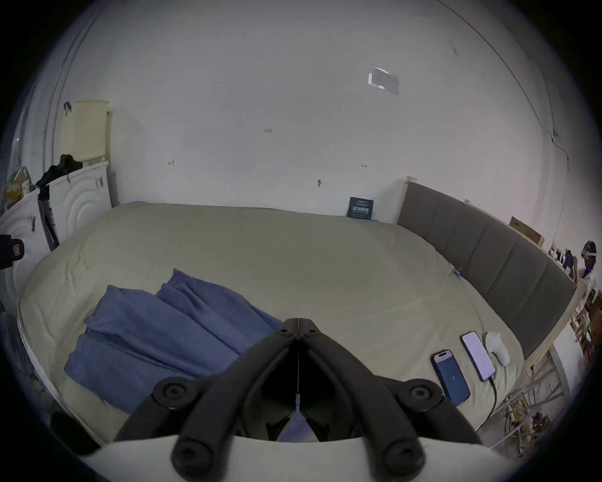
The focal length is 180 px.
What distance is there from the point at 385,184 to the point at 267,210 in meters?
0.792

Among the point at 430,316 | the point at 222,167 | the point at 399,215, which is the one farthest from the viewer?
the point at 399,215

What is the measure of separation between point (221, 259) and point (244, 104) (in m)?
0.886

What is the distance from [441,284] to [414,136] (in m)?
1.010

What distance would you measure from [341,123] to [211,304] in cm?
109.1

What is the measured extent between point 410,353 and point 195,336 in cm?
45.1

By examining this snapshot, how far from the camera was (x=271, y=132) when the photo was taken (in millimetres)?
893

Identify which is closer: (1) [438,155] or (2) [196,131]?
(2) [196,131]

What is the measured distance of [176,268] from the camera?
0.438 metres

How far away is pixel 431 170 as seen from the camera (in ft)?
3.385

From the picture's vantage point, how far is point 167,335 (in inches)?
9.79

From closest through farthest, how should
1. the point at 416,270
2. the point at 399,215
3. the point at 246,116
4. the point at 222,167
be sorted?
1. the point at 416,270
2. the point at 246,116
3. the point at 222,167
4. the point at 399,215

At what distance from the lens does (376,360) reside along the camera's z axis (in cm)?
29.1

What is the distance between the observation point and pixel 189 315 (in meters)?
0.308

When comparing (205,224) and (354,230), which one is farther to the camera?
(354,230)

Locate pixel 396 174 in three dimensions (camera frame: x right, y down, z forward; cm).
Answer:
(65.1, -45.3, 105.1)

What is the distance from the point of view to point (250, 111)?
81.9 centimetres

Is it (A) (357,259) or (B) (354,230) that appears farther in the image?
(B) (354,230)

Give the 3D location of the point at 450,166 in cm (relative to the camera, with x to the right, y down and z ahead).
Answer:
(120.0, -60.3, 101.1)

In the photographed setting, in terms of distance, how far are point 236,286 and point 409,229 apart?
1.004 m

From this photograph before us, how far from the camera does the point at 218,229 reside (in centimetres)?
71.7

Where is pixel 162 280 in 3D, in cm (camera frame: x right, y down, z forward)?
(-37.6, 10.5, 38.4)

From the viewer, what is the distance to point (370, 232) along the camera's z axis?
0.892 metres
